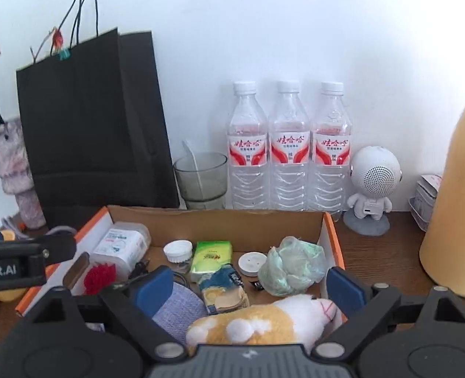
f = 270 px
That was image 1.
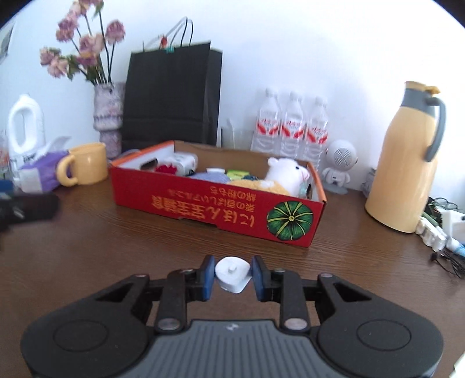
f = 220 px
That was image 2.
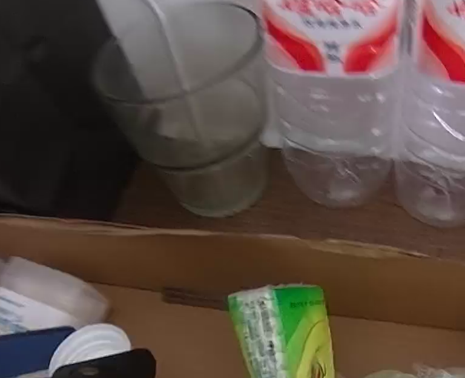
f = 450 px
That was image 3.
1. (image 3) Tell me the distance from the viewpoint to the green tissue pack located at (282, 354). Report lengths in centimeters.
12.9 cm
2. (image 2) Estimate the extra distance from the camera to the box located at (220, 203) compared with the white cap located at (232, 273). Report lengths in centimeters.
15.6 cm
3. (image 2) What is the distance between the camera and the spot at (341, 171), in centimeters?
50.2 cm
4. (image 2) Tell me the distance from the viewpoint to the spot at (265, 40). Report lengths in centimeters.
44.7 cm
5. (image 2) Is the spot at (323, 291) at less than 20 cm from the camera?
yes
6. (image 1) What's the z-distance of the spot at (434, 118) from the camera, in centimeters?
36.8 cm
